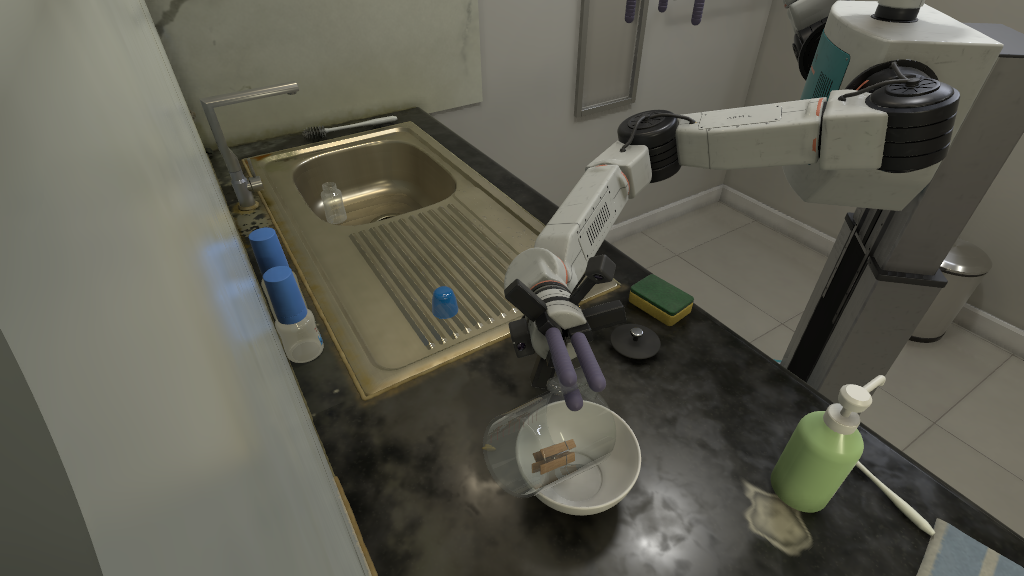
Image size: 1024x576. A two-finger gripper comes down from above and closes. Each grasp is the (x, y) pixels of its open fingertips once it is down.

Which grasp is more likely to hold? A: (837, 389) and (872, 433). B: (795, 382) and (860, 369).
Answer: A

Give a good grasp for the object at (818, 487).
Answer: [[815, 399], [876, 419]]

